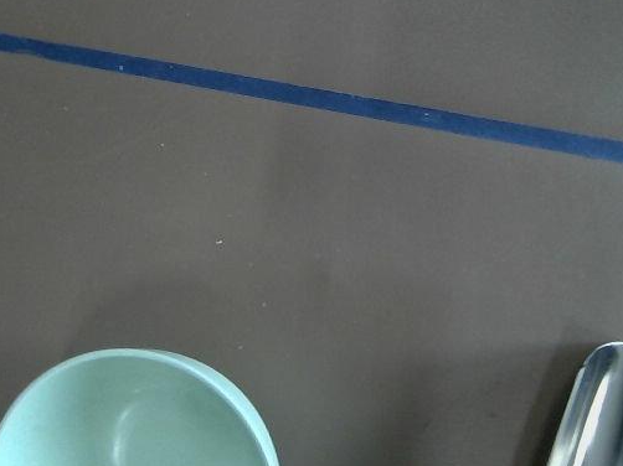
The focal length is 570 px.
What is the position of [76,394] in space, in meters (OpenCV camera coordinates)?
(-0.114, 0.079, 0.286)

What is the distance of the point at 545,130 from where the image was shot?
0.273m

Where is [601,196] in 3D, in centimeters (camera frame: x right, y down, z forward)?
(13.9, -1.8, 26.9)

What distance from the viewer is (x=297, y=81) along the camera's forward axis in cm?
29.5

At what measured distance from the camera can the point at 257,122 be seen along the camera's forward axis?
11.75 inches

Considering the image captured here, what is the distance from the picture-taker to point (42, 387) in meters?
0.268

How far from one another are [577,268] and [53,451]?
0.898ft

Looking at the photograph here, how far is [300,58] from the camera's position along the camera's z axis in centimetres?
29.4

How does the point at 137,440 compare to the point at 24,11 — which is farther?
the point at 24,11

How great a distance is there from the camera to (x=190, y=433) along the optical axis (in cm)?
29.6

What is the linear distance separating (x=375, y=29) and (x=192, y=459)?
0.780 feet

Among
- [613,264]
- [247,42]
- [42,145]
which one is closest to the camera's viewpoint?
[613,264]

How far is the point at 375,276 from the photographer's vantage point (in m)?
0.288

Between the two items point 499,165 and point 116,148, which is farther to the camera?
point 116,148

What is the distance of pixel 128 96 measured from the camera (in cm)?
31.1

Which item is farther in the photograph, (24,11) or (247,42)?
(24,11)

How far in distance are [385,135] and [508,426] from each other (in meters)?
0.155

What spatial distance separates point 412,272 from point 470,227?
0.036m

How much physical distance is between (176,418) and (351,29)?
0.713 feet

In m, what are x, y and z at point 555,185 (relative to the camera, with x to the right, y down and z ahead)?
(0.118, -0.023, 0.273)

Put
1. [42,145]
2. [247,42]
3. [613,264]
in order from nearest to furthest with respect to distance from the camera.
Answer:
[613,264] → [247,42] → [42,145]

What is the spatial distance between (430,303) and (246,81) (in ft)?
0.485

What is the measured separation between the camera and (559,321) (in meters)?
0.272
